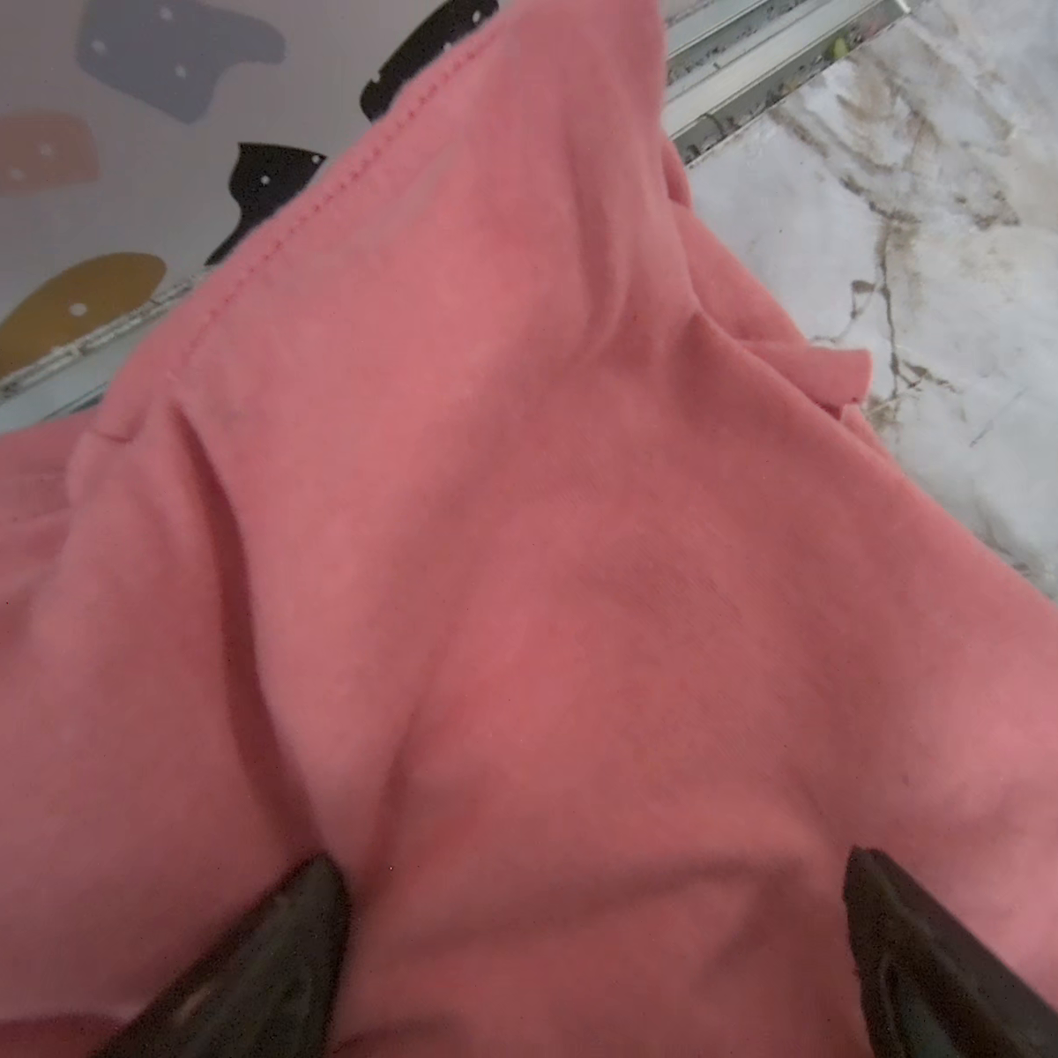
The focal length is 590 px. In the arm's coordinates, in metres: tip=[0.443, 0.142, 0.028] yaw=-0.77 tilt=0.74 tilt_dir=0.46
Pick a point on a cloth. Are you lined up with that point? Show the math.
Cloth: at (85, 696)
Going straight down, the gripper lands at: (554, 864)
Offset right in the picture ≈ -0.069 m
Offset up in the picture ≈ 0.029 m
Picture right, in the arm's axes = (cos(yaw), sin(yaw)) = (cos(-0.77), sin(-0.77)) = (0.718, -0.696)
Picture up, in the arm's axes = (-sin(yaw), cos(yaw)) = (0.696, 0.718)
Move = offset right × picture right + offset up × picture up = -0.069 × (0.718, -0.696) + 0.029 × (0.696, 0.718) = (-0.029, 0.069) m
New position = tip + move = (0.443, 0.142) + (-0.029, 0.069) = (0.414, 0.211) m
Distance to move = √((-0.029)² + 0.069²) = 0.075 m
Lined up (within 0.02 m)? 0.075 ≥ 0.02, so no
